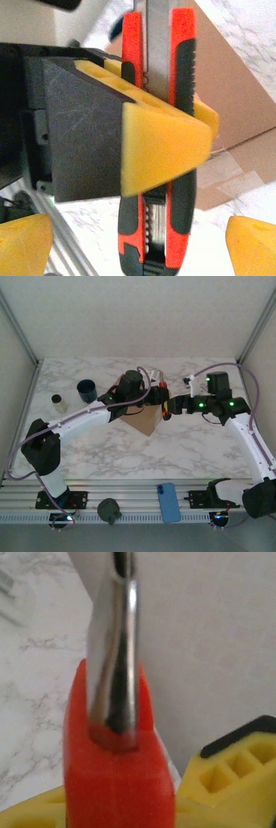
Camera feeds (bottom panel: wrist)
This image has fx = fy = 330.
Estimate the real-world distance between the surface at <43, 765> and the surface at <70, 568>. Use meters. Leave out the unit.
0.349
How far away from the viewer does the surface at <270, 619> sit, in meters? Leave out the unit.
0.522
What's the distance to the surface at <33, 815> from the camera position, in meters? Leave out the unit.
0.070
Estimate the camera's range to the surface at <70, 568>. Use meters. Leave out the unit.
0.568
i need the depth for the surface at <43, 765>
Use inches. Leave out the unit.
15.0
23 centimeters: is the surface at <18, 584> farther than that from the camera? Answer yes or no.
Yes
